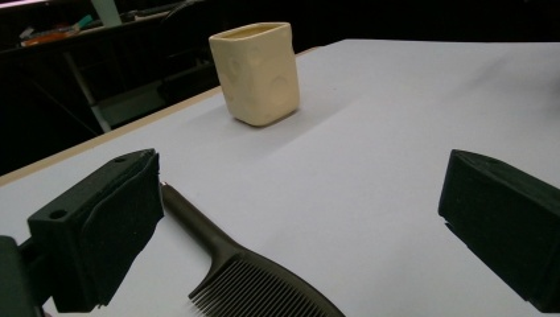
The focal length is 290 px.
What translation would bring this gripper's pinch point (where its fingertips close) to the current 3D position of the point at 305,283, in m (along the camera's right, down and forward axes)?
(0.006, 0.066, 0.056)

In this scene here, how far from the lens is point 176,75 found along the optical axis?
167.7cm

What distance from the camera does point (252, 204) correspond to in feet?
0.816

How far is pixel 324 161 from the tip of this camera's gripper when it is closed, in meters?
0.174

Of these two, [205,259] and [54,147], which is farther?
[54,147]

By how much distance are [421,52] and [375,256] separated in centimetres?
47.5

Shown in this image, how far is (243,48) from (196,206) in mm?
172

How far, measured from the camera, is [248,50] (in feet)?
1.009

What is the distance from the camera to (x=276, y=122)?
0.375 m

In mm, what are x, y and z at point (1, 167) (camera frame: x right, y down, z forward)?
(-1294, 39, 1325)

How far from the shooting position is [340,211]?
225 millimetres

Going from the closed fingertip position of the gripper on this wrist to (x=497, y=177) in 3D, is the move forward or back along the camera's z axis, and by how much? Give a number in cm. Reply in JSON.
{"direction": "back", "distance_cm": 4.2}

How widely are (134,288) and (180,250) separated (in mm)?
38

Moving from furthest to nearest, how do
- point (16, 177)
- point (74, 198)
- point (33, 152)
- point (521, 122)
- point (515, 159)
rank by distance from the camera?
point (33, 152) > point (16, 177) > point (521, 122) > point (515, 159) > point (74, 198)

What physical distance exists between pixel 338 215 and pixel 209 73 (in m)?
1.419

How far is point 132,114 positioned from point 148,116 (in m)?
1.293

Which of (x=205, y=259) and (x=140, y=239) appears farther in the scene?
(x=205, y=259)

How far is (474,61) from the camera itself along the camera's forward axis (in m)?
0.447

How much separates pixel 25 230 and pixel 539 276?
362 millimetres

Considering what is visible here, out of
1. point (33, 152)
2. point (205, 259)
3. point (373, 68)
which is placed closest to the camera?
point (205, 259)

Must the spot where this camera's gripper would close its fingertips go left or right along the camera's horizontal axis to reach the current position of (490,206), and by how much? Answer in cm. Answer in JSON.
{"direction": "right", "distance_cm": 4.4}

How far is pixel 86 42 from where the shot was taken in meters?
0.961

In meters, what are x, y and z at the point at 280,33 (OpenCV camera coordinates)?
(0.000, -0.141, 0.323)

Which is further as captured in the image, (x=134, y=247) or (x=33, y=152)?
(x=33, y=152)

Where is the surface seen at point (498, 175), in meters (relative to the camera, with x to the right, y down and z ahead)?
(0.055, 0.004, 0.072)

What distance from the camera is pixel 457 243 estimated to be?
184mm

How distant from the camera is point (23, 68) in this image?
140.3 cm
